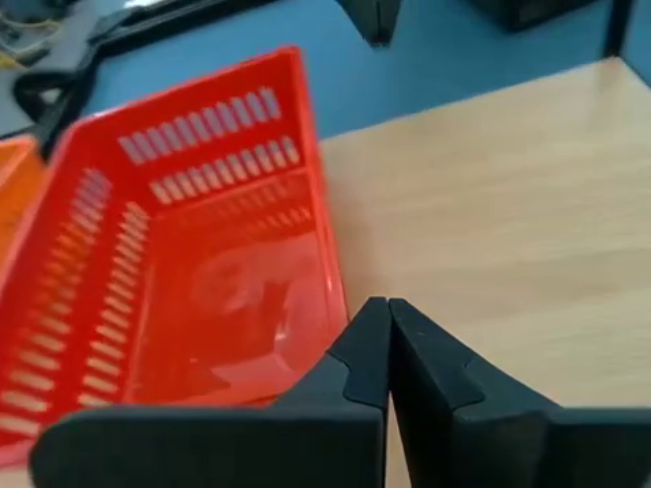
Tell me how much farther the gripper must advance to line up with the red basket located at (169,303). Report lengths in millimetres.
about 93 millimetres
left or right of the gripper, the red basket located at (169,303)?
left
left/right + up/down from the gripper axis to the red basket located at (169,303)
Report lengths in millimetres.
96 millimetres to the left / 43 millimetres down
